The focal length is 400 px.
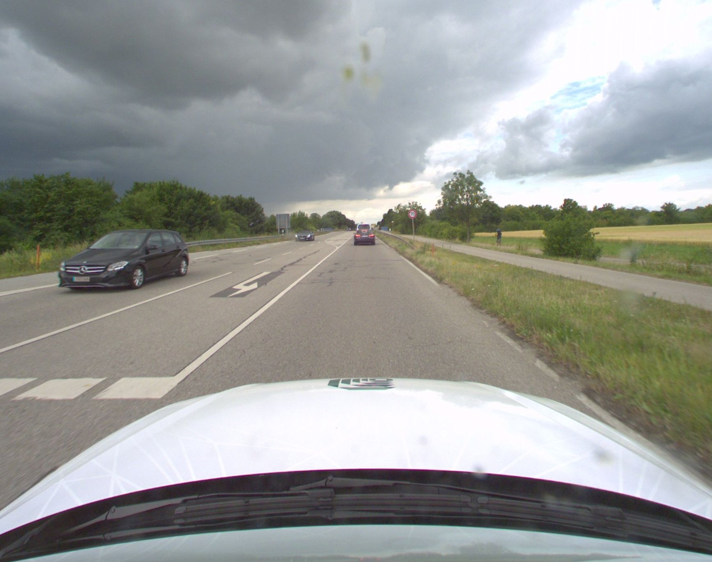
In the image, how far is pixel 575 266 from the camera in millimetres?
14630

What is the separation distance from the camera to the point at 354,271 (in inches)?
546

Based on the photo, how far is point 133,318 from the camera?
707 cm

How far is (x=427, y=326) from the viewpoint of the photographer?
247 inches

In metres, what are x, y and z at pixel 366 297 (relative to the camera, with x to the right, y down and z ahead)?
(0.22, 0.32, 8.72)

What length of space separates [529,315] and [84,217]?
3027cm

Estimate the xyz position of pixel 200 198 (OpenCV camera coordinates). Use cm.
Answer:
(-1718, -905, 4316)

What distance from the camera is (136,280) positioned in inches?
411

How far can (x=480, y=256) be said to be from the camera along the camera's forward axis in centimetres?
2006

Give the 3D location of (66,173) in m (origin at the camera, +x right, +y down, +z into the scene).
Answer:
(-20.40, -7.49, 27.15)

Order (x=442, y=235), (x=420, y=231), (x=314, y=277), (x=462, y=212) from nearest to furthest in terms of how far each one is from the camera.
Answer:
(x=314, y=277) < (x=462, y=212) < (x=442, y=235) < (x=420, y=231)

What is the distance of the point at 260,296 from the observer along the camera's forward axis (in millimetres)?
9003

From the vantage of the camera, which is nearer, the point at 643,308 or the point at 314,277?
the point at 643,308

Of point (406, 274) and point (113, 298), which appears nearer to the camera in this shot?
point (113, 298)

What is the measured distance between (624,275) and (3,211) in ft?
113

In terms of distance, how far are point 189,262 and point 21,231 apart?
2076cm

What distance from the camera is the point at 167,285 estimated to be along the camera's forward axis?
10.9m

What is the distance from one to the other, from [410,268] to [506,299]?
7.42m

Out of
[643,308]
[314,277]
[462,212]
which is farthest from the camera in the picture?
[462,212]

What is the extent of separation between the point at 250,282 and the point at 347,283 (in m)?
2.82

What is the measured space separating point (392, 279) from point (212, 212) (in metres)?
34.6

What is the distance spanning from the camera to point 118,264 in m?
10.4

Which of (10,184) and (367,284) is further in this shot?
(10,184)
